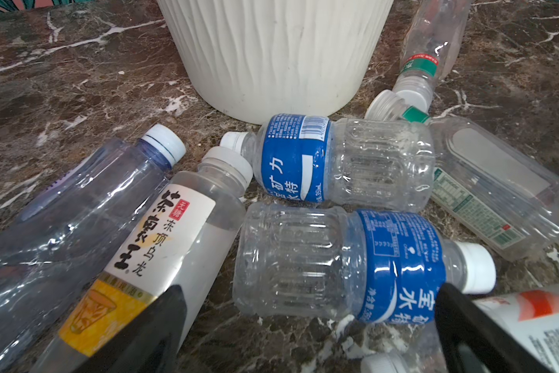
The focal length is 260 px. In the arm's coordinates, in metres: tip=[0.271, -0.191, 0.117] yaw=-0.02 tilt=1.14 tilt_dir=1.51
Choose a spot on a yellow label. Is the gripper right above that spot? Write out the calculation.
Yellow label: pixel (114, 301)
Where the gripper would land: (291, 333)
Offset right in the image ≈ -0.090 m
Offset up in the image ≈ 0.008 m
Image right, in the arm's axes = (cos(yaw), sin(yaw)) = (cos(-0.02), sin(-0.02)) = (1.000, -0.020)
Image up, in the arm's axes = (-sin(yaw), cos(yaw)) = (0.020, 1.000)
Move = offset right × image right + offset up × image up = -0.090 × (1.000, -0.020) + 0.008 × (0.020, 1.000) = (-0.090, 0.010) m
Target = tip + move = (0.271, -0.191) + (-0.090, 0.010) = (0.181, -0.181) m
Distance to move = √((-0.090)² + 0.010²) = 0.091 m
Lined up (within 0.02 m)? 0.091 ≥ 0.02, so no
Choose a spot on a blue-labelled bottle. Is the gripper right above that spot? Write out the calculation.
Blue-labelled bottle: pixel (332, 263)
Where the gripper would land: (291, 333)
Offset right in the image ≈ 0.018 m
Offset up in the image ≈ 0.025 m
Image right, in the arm's axes = (cos(yaw), sin(yaw)) = (cos(-0.02), sin(-0.02)) = (1.000, -0.020)
Image up, in the arm's axes = (-sin(yaw), cos(yaw)) = (0.020, 1.000)
Move = offset right × image right + offset up × image up = 0.018 × (1.000, -0.020) + 0.025 × (0.020, 1.000) = (0.018, 0.025) m
Target = tip + move = (0.271, -0.191) + (0.018, 0.025) = (0.289, -0.166) m
Distance to move = √(0.018² + 0.025²) = 0.031 m
Lined up (within 0.02 m)? 0.031 ≥ 0.02, so no
